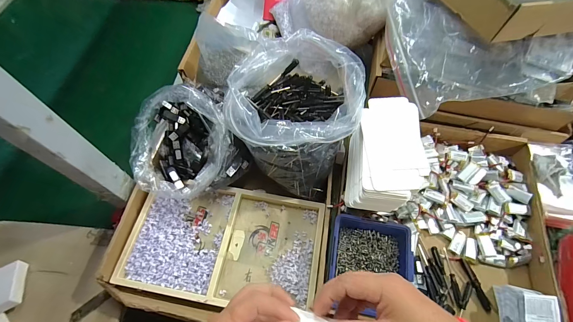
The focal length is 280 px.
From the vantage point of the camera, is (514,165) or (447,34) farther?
(514,165)

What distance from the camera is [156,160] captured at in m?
0.521

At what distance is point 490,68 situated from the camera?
18.24 inches

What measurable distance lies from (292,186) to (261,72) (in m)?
0.202

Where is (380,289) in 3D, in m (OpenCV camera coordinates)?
(0.082, 0.111, 0.239)

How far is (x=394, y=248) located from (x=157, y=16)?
2.889ft

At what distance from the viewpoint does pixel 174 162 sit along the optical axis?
54.4 centimetres

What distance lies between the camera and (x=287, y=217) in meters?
0.512

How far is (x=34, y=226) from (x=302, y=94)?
582 mm

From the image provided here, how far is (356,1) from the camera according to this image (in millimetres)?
542

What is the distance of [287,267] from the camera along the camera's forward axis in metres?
0.466

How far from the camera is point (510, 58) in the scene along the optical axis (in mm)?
457

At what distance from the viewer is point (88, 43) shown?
0.765 m

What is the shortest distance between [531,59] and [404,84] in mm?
203

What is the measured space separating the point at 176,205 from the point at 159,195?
0.038 m

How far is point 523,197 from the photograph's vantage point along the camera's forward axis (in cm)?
49.3

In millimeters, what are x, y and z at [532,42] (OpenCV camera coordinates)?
(409, -198, 459)

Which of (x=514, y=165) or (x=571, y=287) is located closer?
(x=571, y=287)

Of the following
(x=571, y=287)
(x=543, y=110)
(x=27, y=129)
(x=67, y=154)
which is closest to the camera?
(x=27, y=129)

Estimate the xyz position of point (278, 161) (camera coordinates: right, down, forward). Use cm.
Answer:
(-1.3, 0.1, 44.9)

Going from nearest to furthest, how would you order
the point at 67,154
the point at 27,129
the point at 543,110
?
1. the point at 27,129
2. the point at 67,154
3. the point at 543,110

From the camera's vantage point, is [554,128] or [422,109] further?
[554,128]

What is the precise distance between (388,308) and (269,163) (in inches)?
11.28
